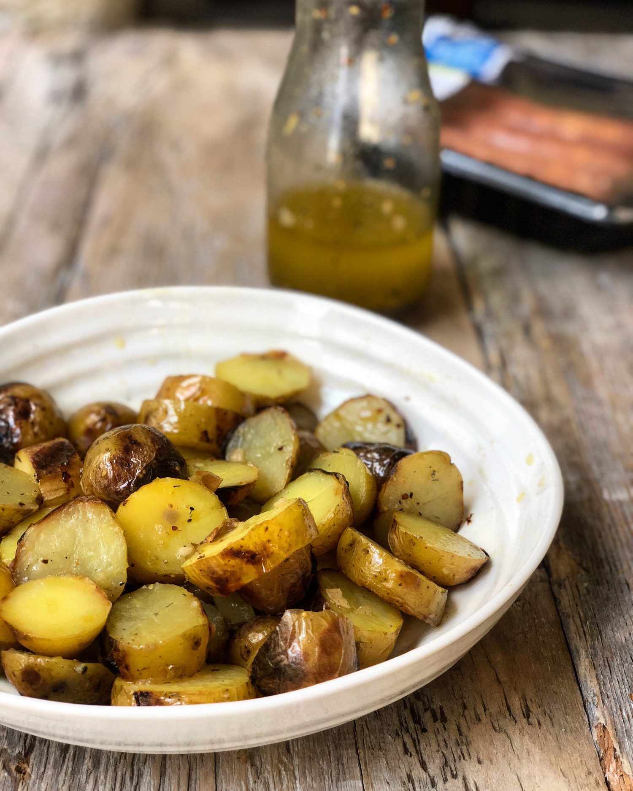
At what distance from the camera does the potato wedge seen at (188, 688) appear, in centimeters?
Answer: around 41.3 cm
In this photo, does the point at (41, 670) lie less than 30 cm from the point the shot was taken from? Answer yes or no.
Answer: no
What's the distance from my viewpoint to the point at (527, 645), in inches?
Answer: around 19.6 in
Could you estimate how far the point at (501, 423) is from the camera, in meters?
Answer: around 0.531 m
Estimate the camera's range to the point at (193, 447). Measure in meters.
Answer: around 0.533 m
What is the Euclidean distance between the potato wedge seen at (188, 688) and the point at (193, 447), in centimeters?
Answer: around 14.0 cm
